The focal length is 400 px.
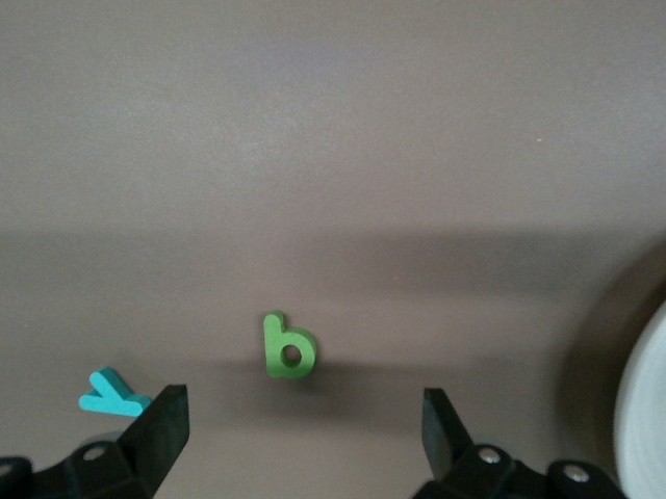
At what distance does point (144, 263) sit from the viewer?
20.4 cm

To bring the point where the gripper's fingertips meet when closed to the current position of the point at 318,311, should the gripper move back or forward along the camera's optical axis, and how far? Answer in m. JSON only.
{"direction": "forward", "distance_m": 0.035}

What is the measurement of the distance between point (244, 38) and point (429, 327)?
16.1 cm

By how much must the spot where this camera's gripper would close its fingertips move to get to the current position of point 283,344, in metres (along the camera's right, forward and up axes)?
(-0.015, 0.033, 0.014)

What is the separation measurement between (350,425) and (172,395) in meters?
0.101

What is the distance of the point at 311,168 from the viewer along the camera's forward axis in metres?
0.190

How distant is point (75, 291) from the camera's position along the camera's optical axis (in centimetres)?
20.9

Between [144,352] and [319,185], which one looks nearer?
[319,185]

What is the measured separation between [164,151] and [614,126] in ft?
0.677

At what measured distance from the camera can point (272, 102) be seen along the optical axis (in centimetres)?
18.7

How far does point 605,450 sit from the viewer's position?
7.67 inches

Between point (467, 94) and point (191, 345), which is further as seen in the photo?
point (191, 345)

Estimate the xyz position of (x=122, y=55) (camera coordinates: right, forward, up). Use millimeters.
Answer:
(-102, 190, 93)

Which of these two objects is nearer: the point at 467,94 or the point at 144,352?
the point at 467,94

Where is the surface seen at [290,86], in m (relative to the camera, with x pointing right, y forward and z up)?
(-0.021, 0.185, 0.076)

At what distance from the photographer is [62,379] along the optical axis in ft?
0.714

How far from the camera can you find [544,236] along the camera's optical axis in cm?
18.4

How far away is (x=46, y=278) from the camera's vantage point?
8.26 inches

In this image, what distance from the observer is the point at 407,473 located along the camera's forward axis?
0.680 feet

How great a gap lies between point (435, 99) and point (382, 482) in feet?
0.633

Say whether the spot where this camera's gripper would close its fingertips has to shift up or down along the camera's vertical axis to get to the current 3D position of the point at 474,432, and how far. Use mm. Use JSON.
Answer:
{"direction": "down", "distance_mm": 32}

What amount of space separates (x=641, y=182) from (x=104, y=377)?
0.275 metres

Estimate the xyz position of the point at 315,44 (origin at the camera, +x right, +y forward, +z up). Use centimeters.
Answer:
(-0.9, 18.1, 9.4)

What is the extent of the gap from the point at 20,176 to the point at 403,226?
0.639 feet

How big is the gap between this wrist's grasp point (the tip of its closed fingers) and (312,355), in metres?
0.034
